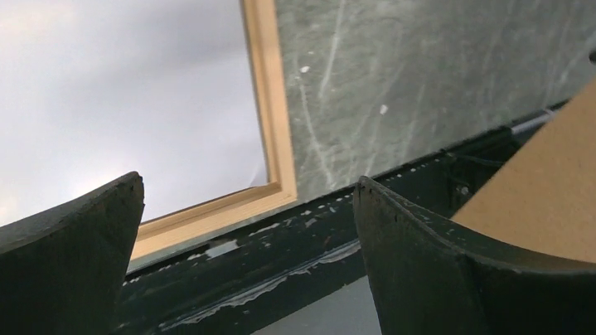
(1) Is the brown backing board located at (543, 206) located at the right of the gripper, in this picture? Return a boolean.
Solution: true
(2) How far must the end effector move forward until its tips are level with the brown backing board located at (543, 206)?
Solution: The forward offset of the brown backing board located at (543, 206) from the gripper's fingertips along the gripper's pointing direction is 0.9 cm.
